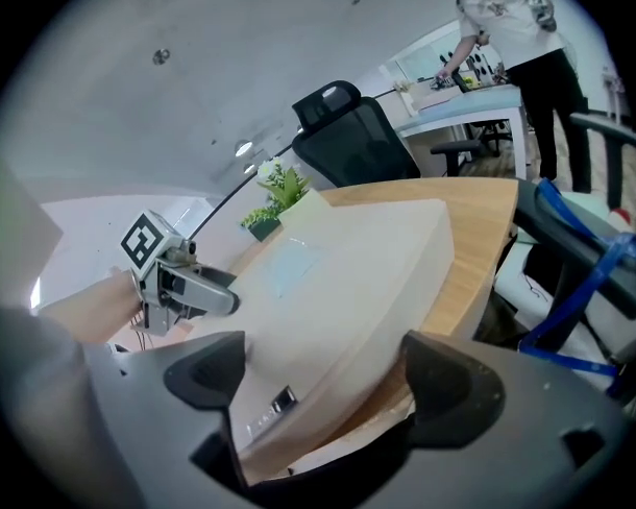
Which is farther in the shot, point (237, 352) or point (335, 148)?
point (335, 148)

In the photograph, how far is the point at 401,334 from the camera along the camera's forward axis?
0.074 m

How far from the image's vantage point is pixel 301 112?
557 millimetres

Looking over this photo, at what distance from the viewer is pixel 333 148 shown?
0.639 meters

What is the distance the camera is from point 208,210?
4.219 m

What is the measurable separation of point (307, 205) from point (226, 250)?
608 millimetres

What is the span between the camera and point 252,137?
410.4cm

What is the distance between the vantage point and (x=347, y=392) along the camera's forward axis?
6.0 cm

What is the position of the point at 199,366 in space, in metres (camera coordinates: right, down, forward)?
(-0.044, 0.042, 0.043)

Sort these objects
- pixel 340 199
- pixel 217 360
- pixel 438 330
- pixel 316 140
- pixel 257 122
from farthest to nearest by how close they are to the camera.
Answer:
1. pixel 257 122
2. pixel 316 140
3. pixel 340 199
4. pixel 438 330
5. pixel 217 360

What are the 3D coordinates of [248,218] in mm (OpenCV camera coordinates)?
(-155, -81, 332)

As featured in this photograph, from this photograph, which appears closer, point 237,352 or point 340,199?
point 237,352

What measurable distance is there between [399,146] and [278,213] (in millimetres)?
741

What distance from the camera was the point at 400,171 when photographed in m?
0.684

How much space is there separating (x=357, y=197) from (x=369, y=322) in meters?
0.324

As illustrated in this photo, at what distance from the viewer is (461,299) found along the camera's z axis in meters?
0.086

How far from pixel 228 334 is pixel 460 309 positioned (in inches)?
5.83

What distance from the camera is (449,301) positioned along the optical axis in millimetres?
91

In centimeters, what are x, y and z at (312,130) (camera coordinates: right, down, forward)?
(-2.8, -56.5, 60.9)

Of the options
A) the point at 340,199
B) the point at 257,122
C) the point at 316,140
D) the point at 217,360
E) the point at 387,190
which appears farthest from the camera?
the point at 257,122

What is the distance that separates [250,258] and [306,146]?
54.4cm

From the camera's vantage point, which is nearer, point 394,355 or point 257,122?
point 394,355

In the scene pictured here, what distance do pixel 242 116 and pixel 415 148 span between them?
459.2 centimetres
